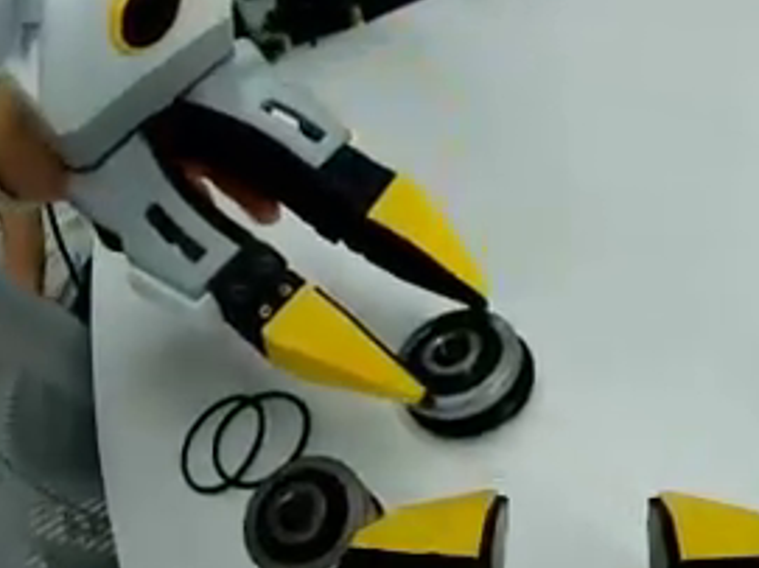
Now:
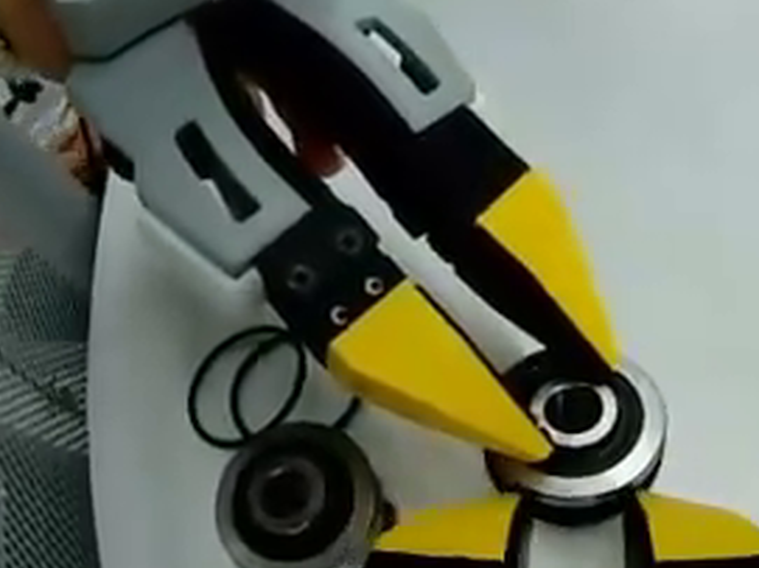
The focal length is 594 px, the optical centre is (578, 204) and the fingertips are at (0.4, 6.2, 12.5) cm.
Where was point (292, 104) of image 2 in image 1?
[228, 172]
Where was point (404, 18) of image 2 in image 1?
[294, 94]
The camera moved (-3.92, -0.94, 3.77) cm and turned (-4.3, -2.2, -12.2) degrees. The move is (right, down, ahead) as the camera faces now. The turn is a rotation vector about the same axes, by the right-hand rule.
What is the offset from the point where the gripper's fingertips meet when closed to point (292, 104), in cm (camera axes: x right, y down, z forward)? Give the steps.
In image 1: (228, 172)
Lens distortion: too large to triangulate
Depth ≈ 14.7 cm
Right of the camera ≈ -7.8 cm
Down from the camera ≈ -2.7 cm
Offset = (right, down, depth) - fingertips = (-7.8, -2.7, 14.7) - (0.4, 6.2, 12.5) = (-8.2, -8.9, 2.2) cm
Would closing now pinch that exact spot? no
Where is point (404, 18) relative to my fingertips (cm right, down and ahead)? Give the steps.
In image 1: (294, 94)
Lens distortion: too large to triangulate
Depth ≈ 13.7 cm
Right of the camera ≈ -4.3 cm
Down from the camera ≈ -4.6 cm
Offset = (right, down, depth) - fingertips = (-4.3, -4.6, 13.7) - (0.4, 6.2, 12.5) = (-4.7, -10.8, 1.2) cm
Would closing now pinch that exact spot? no
